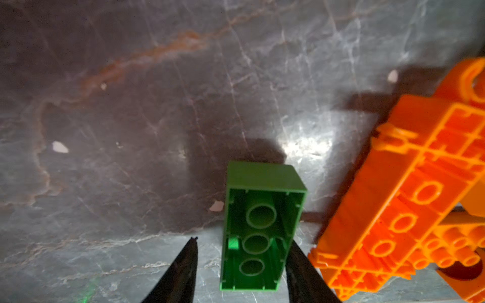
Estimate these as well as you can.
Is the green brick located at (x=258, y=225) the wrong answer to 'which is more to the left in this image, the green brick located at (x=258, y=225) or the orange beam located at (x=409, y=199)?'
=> no
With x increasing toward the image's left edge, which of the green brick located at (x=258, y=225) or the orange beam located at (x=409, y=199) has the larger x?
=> the green brick
